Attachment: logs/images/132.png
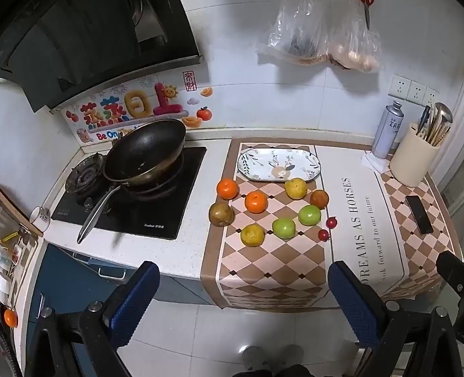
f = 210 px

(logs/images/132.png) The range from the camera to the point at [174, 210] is 61.1 cm.
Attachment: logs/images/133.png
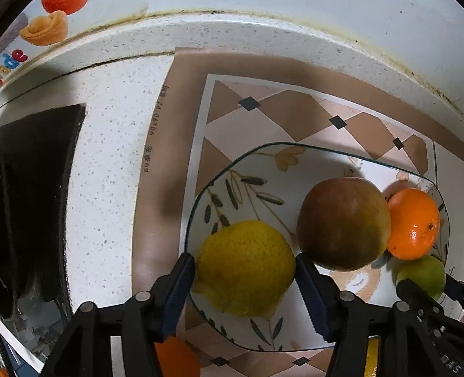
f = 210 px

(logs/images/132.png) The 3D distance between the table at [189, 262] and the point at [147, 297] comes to 43.4 cm.
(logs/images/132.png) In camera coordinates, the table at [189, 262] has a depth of 49.6 cm.
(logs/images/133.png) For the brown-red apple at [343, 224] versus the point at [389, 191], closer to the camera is the brown-red apple at [343, 224].
